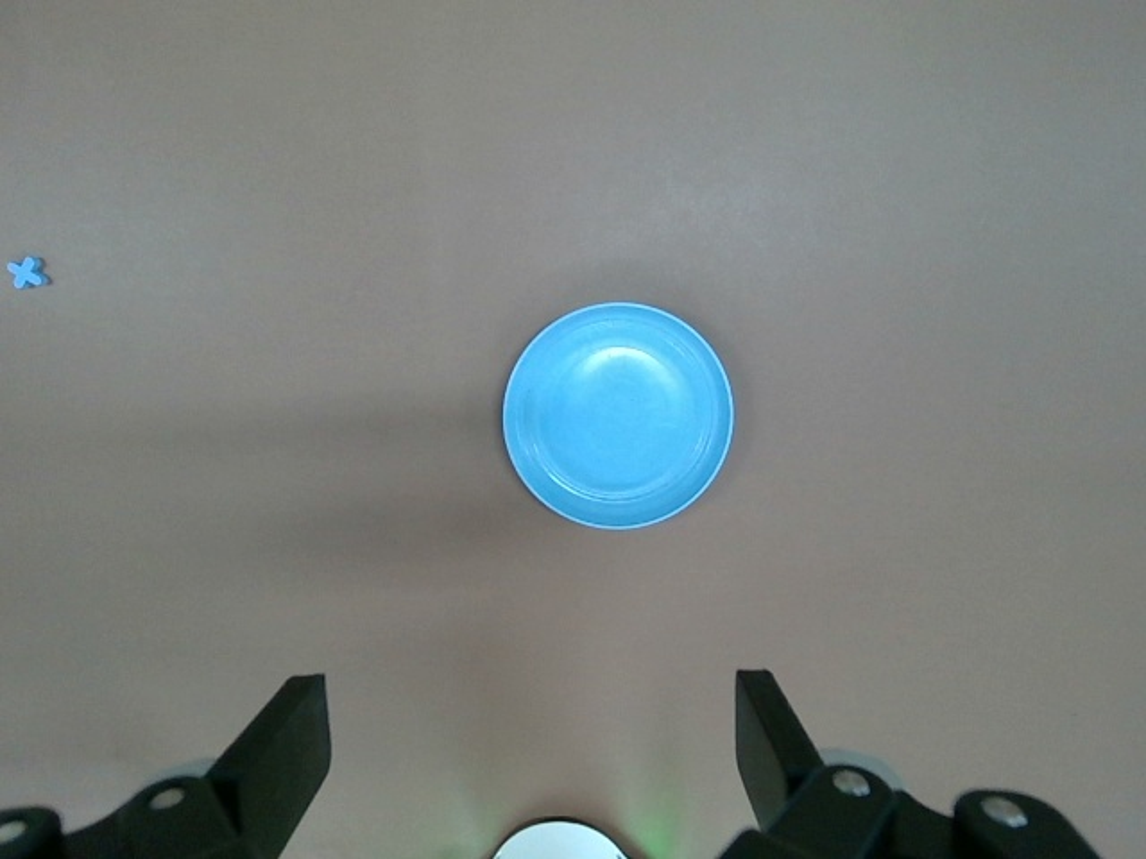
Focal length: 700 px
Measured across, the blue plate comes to 19.7 cm.
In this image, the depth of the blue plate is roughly 60.8 cm.
